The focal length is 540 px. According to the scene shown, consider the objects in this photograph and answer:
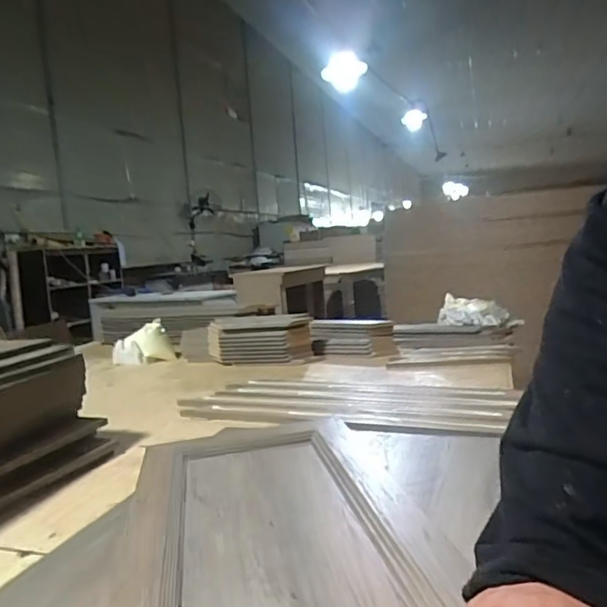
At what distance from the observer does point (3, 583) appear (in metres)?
0.410

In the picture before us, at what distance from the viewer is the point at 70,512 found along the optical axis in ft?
1.731

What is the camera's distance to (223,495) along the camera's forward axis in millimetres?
500

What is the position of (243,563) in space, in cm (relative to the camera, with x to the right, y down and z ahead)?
(-4.2, 18.5, 38.4)

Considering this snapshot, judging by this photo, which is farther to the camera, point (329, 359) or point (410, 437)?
point (329, 359)

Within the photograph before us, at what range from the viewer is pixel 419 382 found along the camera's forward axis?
87.4 centimetres

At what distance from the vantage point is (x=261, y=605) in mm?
339

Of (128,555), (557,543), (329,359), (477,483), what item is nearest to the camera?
(557,543)

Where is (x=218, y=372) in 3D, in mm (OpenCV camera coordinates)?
(-168, 137, 1068)

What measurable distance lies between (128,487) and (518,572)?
16.89 inches

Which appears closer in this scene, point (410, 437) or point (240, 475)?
point (240, 475)

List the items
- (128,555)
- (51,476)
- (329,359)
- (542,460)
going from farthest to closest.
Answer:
(329,359) → (51,476) → (128,555) → (542,460)

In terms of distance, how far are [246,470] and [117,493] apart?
0.138 metres

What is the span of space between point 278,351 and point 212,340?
0.137m

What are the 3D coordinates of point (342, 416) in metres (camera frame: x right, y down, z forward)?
(0.053, 0.150, 0.719)

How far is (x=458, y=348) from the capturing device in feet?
3.631

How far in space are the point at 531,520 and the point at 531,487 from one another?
0.060 ft

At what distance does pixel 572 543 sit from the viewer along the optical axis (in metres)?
0.271

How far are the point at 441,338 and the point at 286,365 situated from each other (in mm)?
364

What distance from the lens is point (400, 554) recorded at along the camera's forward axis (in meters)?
0.383

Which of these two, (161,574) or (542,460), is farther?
(161,574)

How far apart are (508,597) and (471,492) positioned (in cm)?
24.1

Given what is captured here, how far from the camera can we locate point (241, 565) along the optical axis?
0.383 metres
